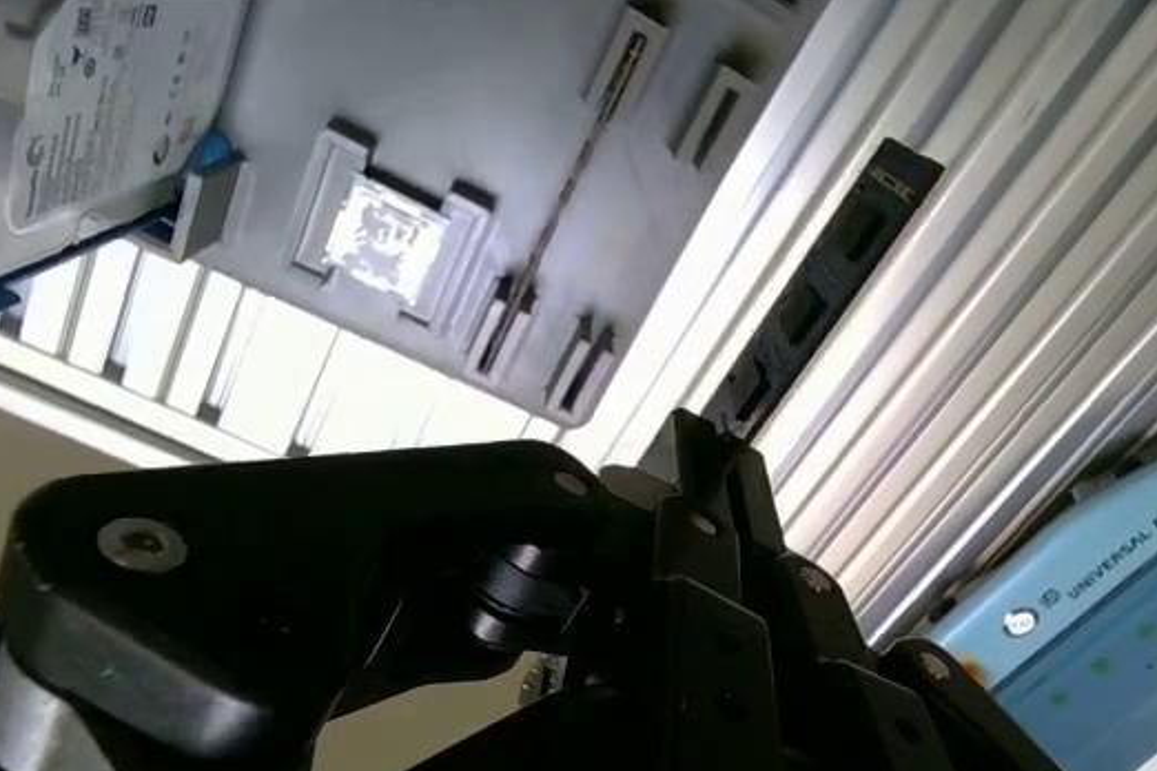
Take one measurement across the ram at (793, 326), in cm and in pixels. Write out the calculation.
Real size: about 5.3 cm
Endpoints: (725, 424), (915, 154)
Size in pixels = sqrt((915 - 725)^2 + (424 - 154)^2) = 330 px
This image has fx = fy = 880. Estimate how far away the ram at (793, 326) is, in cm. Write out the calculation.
Depth = focal length * real size / size in pixels = 880 * 5.3 / 330 = 14.1 cm
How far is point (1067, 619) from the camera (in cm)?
41.2
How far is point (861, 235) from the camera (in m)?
0.133
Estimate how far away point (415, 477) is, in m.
0.097
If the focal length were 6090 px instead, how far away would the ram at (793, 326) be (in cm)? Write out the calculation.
Depth = focal length * real size / size in pixels = 6090 * 5.3 / 330 = 97.8 cm
